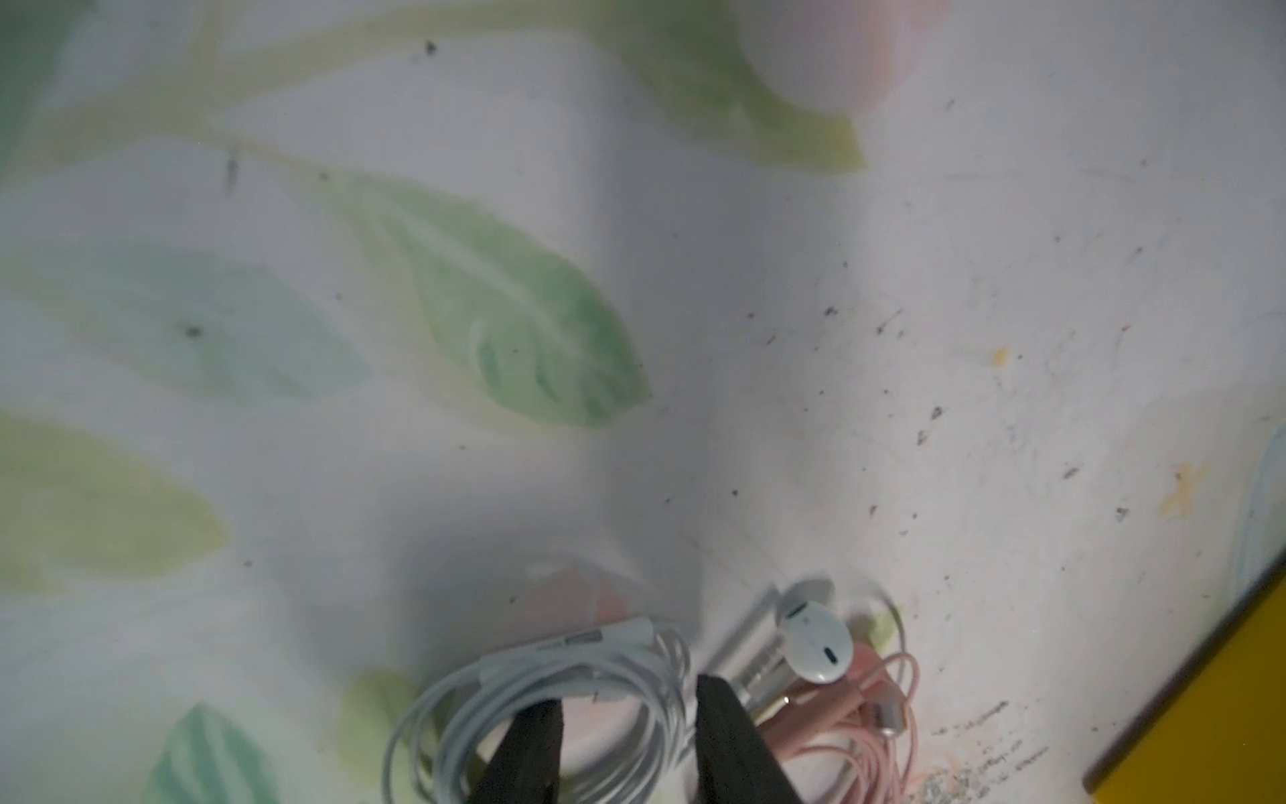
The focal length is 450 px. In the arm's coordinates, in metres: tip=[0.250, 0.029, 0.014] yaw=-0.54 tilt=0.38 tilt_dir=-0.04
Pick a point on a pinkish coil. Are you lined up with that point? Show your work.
Pinkish coil: at (877, 703)
Where the gripper would land: (627, 684)
Error right in the image ≈ 0.061 m
Error up in the image ≈ -0.016 m
Image right, in the arm's axes = (cos(yaw), sin(yaw)) = (cos(-0.54), sin(-0.54)) = (0.858, -0.514)
Image up, in the arm's axes = (-sin(yaw), cos(yaw)) = (0.514, 0.858)
Move = error right × image right + error up × image up = 0.061 × (0.858, -0.514) + (-0.016) × (0.514, 0.858) = (0.044, -0.045) m
New position = tip + move = (0.250, 0.029) + (0.044, -0.045) = (0.294, -0.016) m
Length of the move = √(0.044² + (-0.045)²) = 0.063 m
Lined up (within 0.02 m)? 0.063 ≥ 0.02, so no
